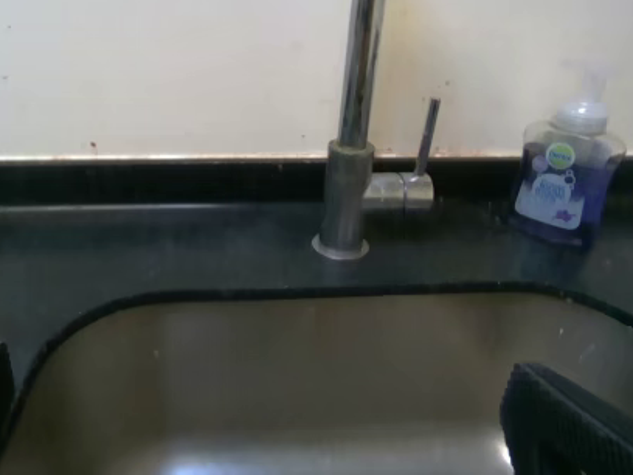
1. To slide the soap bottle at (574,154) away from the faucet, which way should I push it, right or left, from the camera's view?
right
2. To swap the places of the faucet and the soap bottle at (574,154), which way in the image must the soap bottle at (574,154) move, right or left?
left
